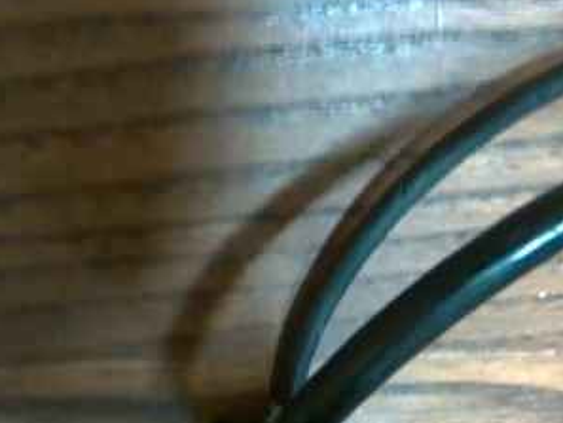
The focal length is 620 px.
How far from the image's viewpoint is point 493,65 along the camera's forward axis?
86 mm

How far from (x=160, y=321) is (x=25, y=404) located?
24mm

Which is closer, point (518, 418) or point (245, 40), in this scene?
point (245, 40)

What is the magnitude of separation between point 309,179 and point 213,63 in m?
0.02

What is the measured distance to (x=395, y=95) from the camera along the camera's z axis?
8.4 centimetres

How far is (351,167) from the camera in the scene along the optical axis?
0.09 meters

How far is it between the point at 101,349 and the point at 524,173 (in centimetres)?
6.7

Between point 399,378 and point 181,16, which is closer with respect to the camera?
point 181,16

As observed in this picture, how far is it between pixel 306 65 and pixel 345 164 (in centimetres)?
1.5

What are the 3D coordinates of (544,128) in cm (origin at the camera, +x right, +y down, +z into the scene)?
(3.8, -1.2, 9.0)

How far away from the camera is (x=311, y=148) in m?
0.09

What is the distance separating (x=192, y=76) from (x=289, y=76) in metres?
0.01

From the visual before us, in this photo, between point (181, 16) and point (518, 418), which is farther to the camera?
point (518, 418)

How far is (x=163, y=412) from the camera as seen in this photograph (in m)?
0.09

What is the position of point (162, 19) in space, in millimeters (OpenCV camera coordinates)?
(-15, -24, 76)

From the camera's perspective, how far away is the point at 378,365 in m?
0.08

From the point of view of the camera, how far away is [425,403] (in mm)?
101

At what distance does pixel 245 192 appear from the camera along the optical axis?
0.09 meters

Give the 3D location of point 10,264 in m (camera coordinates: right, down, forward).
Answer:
(-0.037, 0.007, 0.082)

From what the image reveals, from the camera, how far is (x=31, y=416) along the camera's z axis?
0.291 feet

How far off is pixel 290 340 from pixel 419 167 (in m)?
0.03
